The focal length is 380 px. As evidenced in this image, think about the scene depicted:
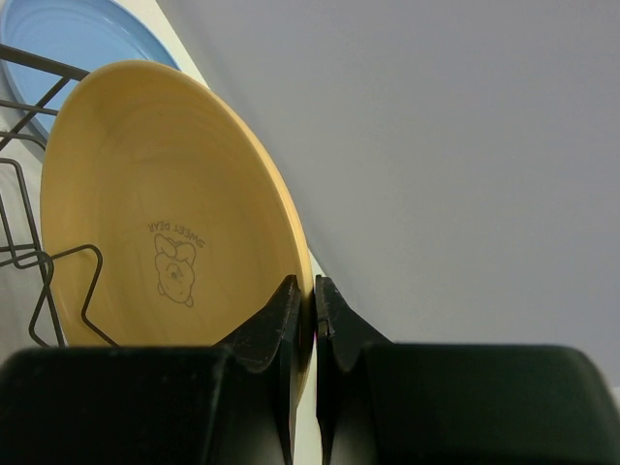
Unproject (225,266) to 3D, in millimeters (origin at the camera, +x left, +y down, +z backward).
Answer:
(37, 16, -172)

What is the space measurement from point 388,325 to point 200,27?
0.62 meters

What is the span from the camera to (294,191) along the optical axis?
0.64m

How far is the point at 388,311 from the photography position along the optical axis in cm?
75.1

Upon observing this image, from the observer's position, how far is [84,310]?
207 millimetres

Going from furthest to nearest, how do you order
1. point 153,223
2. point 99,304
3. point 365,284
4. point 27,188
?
1. point 365,284
2. point 27,188
3. point 99,304
4. point 153,223

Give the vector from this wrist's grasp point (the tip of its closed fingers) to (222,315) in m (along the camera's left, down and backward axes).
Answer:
(0.039, 0.018, -0.029)

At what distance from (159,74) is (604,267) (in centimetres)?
67.2

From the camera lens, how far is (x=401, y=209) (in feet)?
2.00

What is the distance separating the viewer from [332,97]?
1.741 ft

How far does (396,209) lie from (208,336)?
47.6 centimetres

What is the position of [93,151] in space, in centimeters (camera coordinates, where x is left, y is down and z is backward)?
(10.6, -4.0, -18.9)

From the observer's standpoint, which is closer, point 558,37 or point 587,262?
point 558,37

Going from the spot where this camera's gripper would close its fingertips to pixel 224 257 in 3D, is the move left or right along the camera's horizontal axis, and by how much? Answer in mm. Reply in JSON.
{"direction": "left", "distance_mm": 37}

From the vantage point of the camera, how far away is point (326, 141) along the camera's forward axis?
22.59 inches

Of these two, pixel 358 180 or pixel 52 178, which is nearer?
pixel 52 178

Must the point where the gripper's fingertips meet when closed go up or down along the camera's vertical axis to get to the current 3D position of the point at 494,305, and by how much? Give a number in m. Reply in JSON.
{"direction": "down", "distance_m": 0.112}

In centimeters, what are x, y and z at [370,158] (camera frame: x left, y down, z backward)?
(-9.5, -10.8, -57.0)

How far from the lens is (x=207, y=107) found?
14.7 centimetres

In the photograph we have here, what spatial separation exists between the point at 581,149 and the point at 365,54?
302 millimetres

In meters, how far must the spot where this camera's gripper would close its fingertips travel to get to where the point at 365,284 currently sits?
0.59

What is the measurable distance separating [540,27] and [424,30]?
124 millimetres

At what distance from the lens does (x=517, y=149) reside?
1.655ft

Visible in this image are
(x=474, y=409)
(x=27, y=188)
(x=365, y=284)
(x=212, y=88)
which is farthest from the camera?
(x=365, y=284)

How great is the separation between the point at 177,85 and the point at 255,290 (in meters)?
0.09

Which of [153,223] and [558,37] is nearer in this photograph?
[153,223]

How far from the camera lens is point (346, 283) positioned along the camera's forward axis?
2.414 ft
